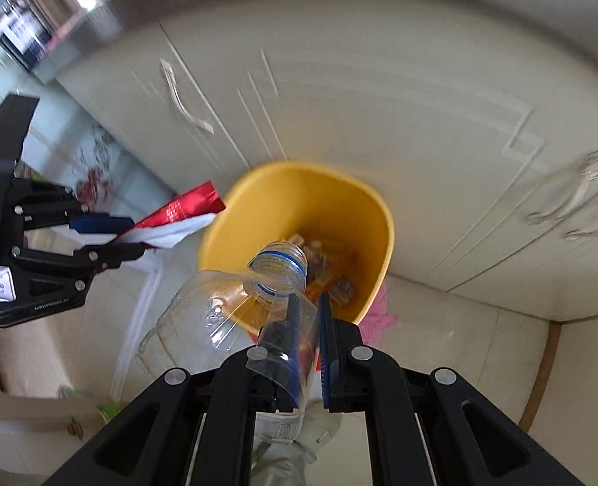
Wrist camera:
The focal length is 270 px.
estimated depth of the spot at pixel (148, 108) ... 343 mm
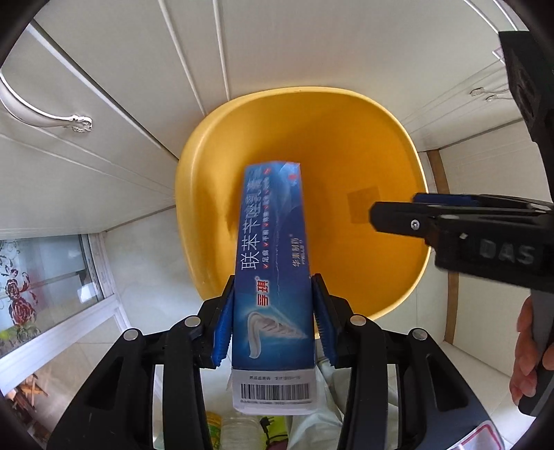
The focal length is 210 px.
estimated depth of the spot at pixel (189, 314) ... 625 mm
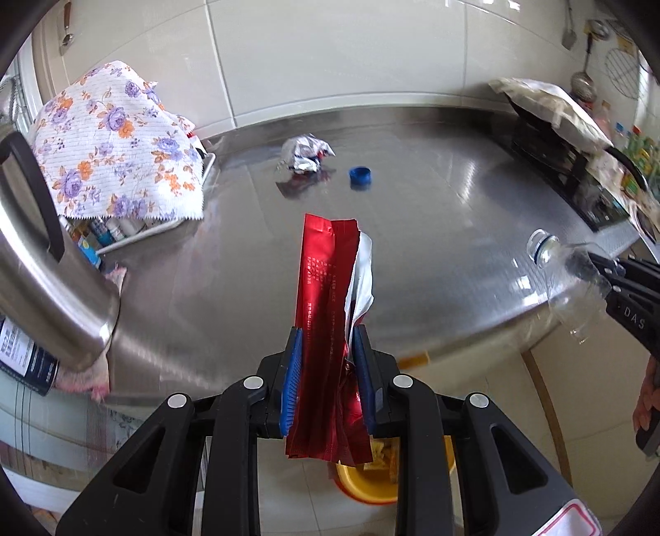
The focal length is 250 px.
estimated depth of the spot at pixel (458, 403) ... 67 mm
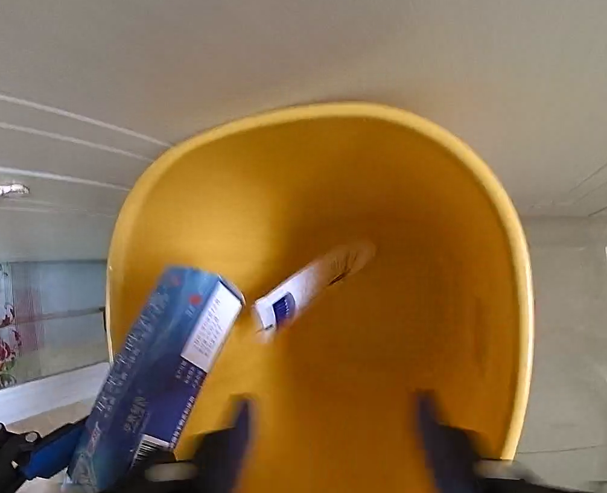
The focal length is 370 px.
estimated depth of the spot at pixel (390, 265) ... 326 mm
